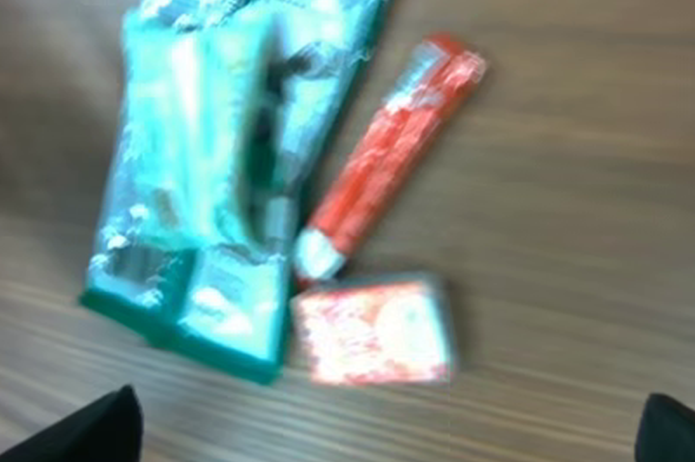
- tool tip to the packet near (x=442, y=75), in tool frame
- Right 2.4 cm; up 1.9 cm; forward 20.2 cm.
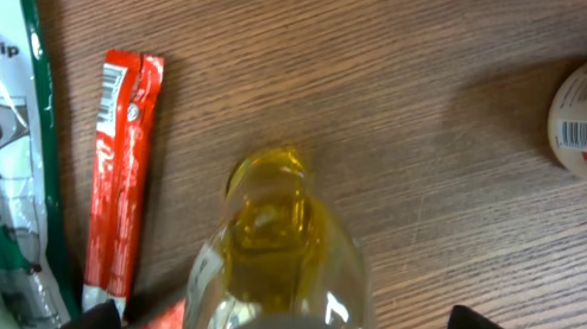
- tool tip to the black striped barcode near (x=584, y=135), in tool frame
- Right 14.1 cm; up 1.6 cm; forward 10.1 cm.
